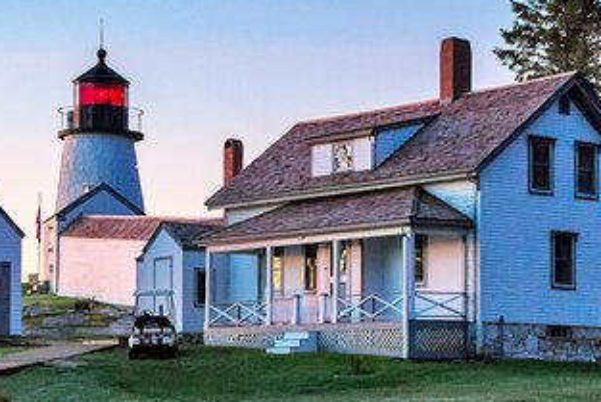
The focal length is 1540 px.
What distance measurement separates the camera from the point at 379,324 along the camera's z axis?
120 ft

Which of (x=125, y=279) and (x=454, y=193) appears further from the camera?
(x=125, y=279)

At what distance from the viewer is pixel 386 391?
29.6 metres

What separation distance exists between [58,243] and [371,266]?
98.2ft

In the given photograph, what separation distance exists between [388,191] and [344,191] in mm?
1718

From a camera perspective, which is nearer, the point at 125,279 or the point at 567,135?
the point at 567,135

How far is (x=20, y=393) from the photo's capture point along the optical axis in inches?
1094

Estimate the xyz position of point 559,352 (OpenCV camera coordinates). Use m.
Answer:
(6.54, 3.83, 39.15)

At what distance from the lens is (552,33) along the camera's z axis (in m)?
62.7

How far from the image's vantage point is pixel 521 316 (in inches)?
1507

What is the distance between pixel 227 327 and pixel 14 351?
6217 millimetres

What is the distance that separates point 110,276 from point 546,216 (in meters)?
28.0

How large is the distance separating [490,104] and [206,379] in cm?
1294

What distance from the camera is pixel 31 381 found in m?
29.7

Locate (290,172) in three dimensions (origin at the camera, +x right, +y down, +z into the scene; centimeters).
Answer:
(-28, -83, 4468)

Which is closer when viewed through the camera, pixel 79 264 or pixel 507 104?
pixel 507 104

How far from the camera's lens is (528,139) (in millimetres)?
38840

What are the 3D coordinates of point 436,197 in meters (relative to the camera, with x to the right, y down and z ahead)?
(3.42, -0.09, 38.86)

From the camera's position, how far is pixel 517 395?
27.1 meters

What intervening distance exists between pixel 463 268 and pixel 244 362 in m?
6.47

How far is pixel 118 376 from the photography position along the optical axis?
31.2 metres
